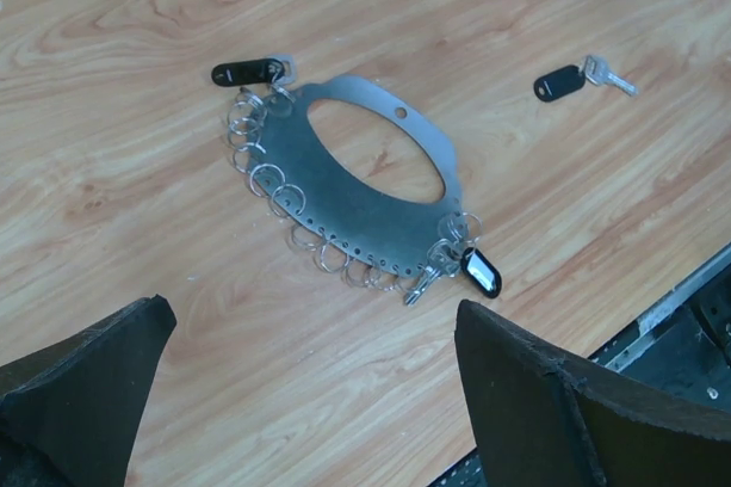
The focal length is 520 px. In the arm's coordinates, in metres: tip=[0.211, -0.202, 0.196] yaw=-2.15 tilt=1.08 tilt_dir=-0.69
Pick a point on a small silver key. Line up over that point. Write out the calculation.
Small silver key: at (598, 73)
Spot straight below the gripper: (247, 327)
Error right in the image ≈ 0.279 m
Error up in the image ≈ 0.210 m
Image right, in the arm's axes = (cos(yaw), sin(yaw)) = (cos(-2.15), sin(-2.15)) = (-0.547, -0.837)
Image up, in the arm's axes = (-sin(yaw), cos(yaw)) = (0.837, -0.547)
Move = error right × image right + error up × image up = 0.279 × (-0.547, -0.837) + 0.210 × (0.837, -0.547) = (0.023, -0.348) m
Goal = tip + move = (0.211, -0.202) + (0.023, -0.348) = (0.234, -0.550) m
Distance to move = √(0.023² + (-0.348)²) = 0.349 m
Already lined up (within 0.02 m)? 0.349 ≥ 0.02, so no
